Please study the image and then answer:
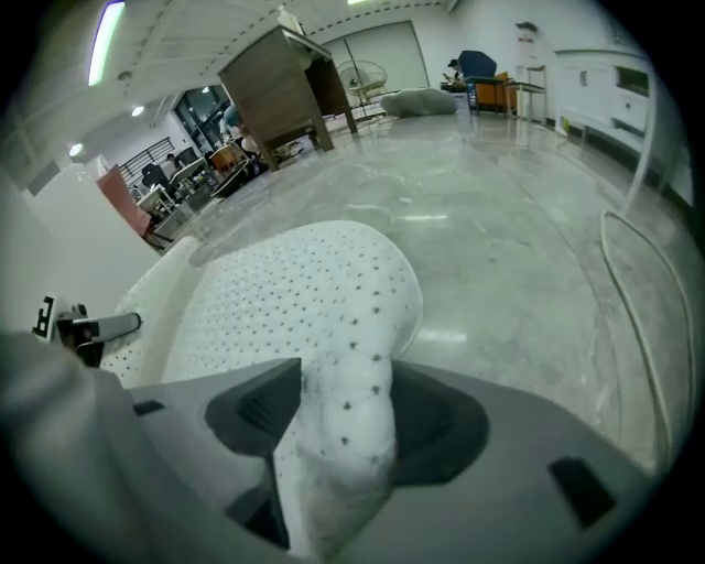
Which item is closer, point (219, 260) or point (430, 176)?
point (430, 176)

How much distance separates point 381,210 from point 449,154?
0.994 feet

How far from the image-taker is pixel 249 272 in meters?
0.172

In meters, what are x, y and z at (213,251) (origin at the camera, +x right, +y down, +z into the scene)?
(-0.352, -0.086, 0.383)

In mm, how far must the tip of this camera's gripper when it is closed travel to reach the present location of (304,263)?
87

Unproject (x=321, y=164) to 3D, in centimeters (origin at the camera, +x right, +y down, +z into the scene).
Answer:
(-8.7, -46.9, 57.6)

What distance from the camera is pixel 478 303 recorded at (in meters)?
0.110

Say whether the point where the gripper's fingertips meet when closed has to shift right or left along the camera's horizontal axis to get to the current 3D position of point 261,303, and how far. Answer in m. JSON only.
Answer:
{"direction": "left", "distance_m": 0.066}

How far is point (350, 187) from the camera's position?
317mm

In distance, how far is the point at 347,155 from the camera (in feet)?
1.791

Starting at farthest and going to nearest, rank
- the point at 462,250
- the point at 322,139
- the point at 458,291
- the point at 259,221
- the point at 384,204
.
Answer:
the point at 322,139
the point at 259,221
the point at 384,204
the point at 462,250
the point at 458,291

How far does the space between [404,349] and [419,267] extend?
0.080m

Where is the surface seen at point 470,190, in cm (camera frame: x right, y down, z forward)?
(19.4, -14.2, 19.8)

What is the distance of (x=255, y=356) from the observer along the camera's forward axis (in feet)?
0.389

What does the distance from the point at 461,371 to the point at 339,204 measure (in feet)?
0.946

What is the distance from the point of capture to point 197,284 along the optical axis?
289 millimetres

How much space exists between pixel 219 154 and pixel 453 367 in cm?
464.4

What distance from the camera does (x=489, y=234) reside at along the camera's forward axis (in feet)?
0.468

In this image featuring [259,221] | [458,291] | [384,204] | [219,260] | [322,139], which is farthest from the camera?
[322,139]

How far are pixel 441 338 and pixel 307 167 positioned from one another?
2.494 feet

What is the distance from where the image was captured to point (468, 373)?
0.282 ft

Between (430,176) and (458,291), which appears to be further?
(430,176)

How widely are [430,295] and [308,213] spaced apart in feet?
0.858

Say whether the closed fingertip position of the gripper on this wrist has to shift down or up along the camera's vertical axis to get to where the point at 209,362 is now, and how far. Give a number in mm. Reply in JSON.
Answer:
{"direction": "down", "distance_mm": 23}

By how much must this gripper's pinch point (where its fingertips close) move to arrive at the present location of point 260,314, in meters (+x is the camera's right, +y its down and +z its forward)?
(-0.064, -0.026, 0.028)

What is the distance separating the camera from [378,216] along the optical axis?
221 mm

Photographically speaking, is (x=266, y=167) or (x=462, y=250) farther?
(x=266, y=167)
